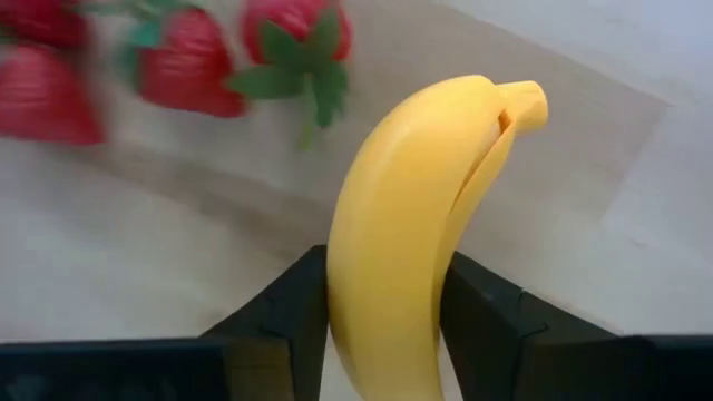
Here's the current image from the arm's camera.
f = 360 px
Input: Should the gripper go up or down in the onboard camera view so it's aimed squarely at the small banana at <418, 256>?
Output: up
